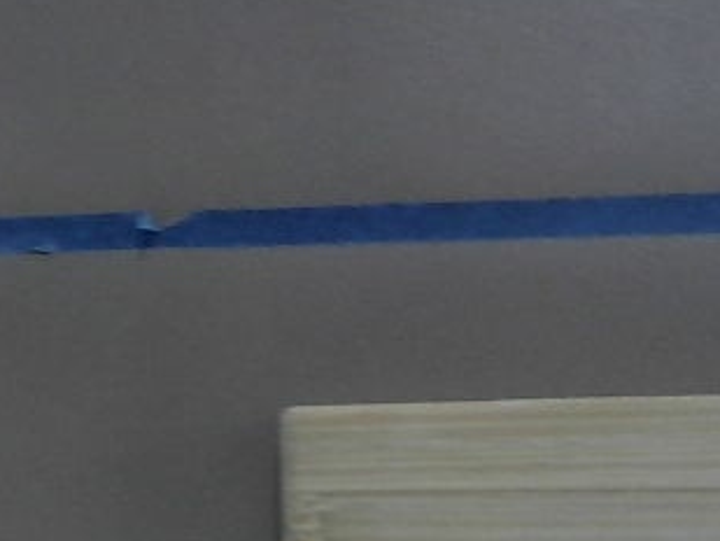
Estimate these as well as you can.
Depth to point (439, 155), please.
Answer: 27.2 cm
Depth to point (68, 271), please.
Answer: 27.9 cm
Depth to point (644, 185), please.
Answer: 26.4 cm
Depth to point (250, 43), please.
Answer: 28.3 cm
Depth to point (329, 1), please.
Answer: 28.2 cm
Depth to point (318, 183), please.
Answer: 27.4 cm
